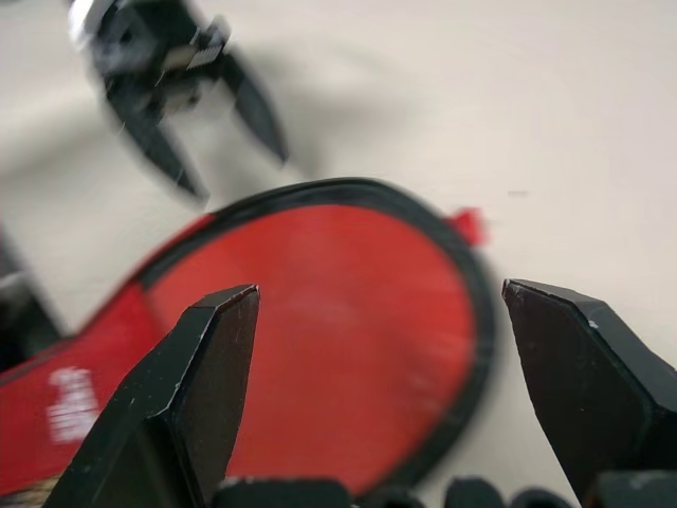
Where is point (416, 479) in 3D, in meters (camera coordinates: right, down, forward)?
(0.031, 0.084, 0.154)

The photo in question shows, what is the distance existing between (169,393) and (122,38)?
21.7 cm

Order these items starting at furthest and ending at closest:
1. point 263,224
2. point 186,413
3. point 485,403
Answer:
point 263,224
point 485,403
point 186,413

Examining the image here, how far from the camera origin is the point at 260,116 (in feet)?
0.80

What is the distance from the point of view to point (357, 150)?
26.4 centimetres

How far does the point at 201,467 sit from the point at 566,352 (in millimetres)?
66

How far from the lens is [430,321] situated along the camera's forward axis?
188 millimetres

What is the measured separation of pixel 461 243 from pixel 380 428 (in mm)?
100

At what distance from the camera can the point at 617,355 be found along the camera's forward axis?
64mm

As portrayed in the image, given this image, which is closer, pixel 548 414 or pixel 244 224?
pixel 548 414

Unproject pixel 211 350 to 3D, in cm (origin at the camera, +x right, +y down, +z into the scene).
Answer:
(-2.1, 1.6, 7.0)

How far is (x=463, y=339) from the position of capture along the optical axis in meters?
0.18

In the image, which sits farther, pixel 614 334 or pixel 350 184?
pixel 350 184

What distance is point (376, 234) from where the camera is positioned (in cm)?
21.8

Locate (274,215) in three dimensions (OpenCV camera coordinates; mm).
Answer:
(-33, -21, 232)

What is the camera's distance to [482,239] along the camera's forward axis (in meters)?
0.22

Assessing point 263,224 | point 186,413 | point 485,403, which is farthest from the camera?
point 263,224

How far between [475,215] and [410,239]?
4.0 centimetres

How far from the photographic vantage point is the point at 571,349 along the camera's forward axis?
74mm

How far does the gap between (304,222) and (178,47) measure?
11.1 cm

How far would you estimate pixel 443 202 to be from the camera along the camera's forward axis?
233 mm

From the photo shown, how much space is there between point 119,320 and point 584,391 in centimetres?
19.9
